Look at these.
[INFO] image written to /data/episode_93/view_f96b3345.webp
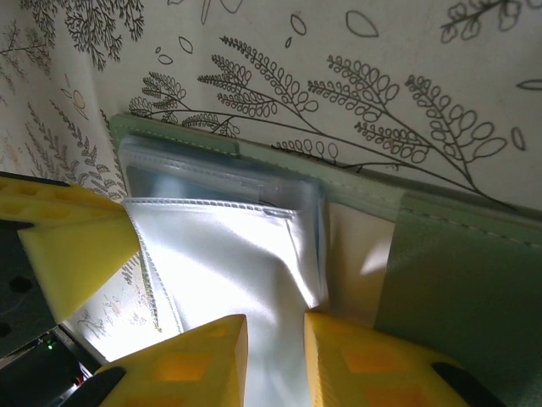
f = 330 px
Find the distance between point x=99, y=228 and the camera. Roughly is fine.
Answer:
Around 5 inches.
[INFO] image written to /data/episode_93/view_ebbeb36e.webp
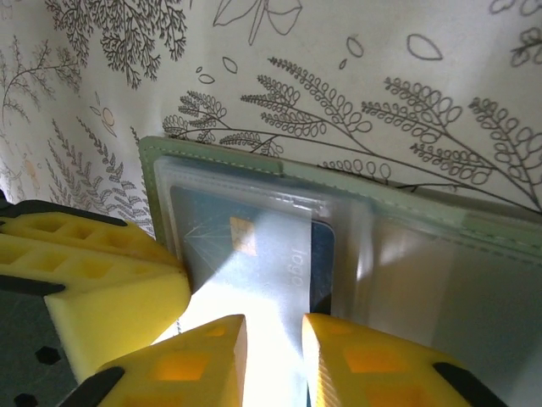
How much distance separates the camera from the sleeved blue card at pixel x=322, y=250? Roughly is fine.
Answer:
Around 3 inches.
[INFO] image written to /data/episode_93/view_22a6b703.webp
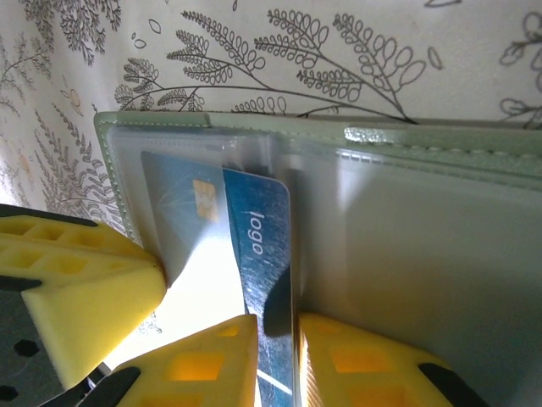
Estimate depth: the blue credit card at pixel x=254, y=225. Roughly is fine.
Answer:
Around 3 inches.
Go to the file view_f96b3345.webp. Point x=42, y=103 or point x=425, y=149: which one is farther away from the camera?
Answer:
Point x=42, y=103.
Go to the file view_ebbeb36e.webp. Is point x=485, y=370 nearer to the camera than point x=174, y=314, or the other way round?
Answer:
Point x=485, y=370.
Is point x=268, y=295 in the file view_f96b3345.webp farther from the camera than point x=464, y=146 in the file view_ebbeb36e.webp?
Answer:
Yes.
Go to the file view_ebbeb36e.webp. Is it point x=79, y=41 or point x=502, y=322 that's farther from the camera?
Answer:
Point x=79, y=41.
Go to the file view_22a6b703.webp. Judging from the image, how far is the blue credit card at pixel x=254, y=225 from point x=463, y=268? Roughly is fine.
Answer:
Around 2 inches.
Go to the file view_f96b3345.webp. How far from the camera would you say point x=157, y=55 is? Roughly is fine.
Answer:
Around 4 inches.
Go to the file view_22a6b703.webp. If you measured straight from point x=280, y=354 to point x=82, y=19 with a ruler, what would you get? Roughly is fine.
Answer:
Around 5 inches.
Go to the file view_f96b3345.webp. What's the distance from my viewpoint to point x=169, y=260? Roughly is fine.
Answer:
Around 4 inches.
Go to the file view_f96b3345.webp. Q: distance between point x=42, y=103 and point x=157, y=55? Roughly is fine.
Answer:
Around 4 inches.
